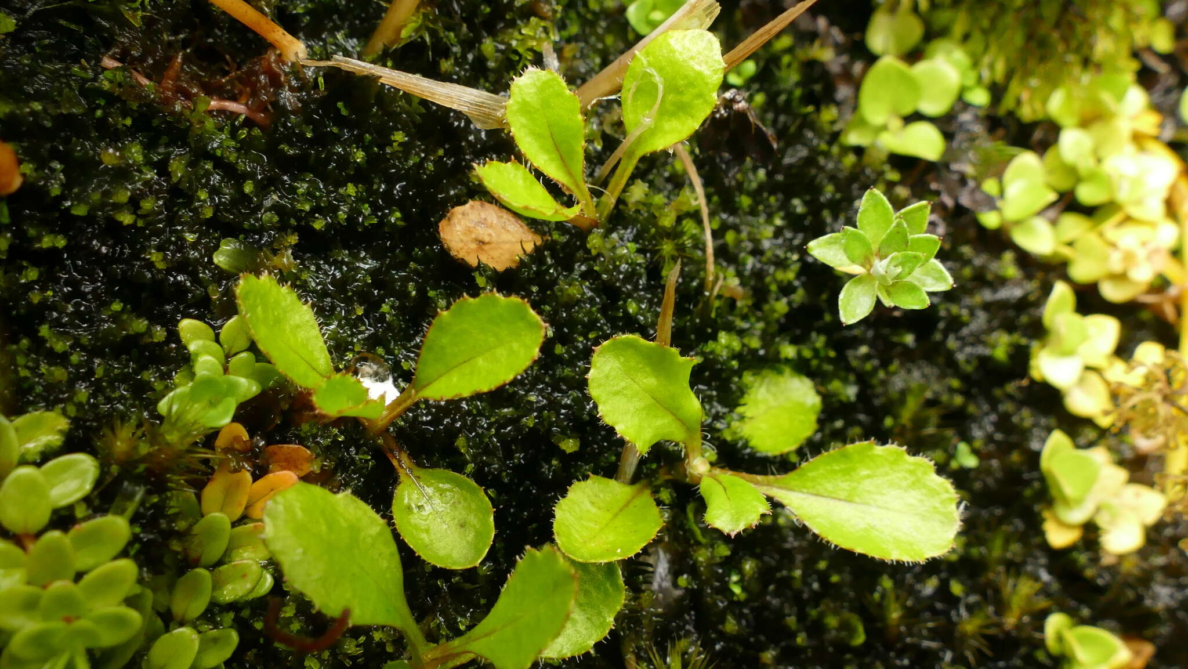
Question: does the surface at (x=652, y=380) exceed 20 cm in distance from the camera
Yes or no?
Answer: No

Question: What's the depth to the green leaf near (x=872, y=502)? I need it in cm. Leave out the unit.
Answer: 6.8

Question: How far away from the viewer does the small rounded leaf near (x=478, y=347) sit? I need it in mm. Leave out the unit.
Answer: 62

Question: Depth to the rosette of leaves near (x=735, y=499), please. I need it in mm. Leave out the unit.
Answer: 65

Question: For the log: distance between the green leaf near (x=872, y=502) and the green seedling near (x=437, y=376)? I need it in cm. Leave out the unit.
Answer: 3.6

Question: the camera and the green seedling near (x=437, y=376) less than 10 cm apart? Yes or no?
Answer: Yes

